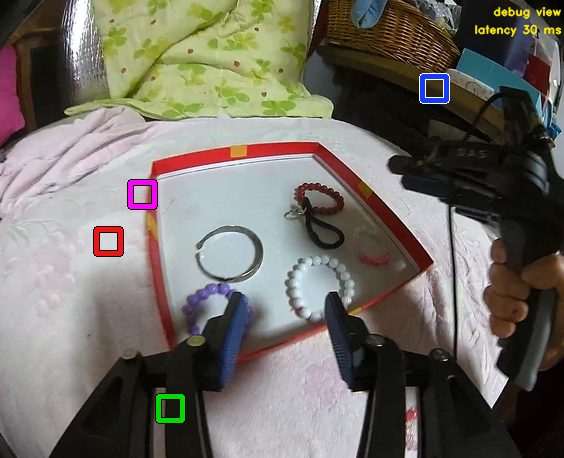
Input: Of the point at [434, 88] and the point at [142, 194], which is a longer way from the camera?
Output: The point at [434, 88].
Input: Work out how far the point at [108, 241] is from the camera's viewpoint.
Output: 8 inches.
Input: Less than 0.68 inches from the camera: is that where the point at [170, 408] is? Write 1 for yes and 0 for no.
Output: 0
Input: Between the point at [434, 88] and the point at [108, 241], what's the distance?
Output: 28 inches.
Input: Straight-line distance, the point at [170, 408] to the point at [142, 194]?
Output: 11 inches.
